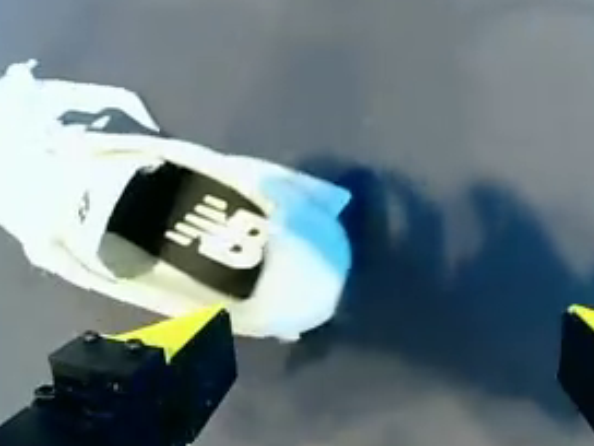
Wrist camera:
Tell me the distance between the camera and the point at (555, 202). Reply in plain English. In camera coordinates, the point at (555, 202) has a depth of 24.9 centimetres.
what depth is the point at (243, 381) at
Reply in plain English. In this image, the depth of the point at (243, 381) is roughly 28.0 centimetres.
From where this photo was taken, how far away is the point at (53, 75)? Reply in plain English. The point at (53, 75) is at a depth of 30.4 centimetres.
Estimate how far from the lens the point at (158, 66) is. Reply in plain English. In this image, the depth of the point at (158, 66) is roughly 28.9 centimetres.
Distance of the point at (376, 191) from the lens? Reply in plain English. The picture puts the point at (376, 191) at a depth of 26.6 centimetres.
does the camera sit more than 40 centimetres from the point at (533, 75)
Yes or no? no
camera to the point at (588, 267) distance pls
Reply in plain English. The z-distance from the camera to the point at (588, 267) is 24.5 centimetres.
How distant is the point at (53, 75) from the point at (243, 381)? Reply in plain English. The vector from the point at (243, 381) to the point at (53, 75) has a length of 25.2 centimetres.
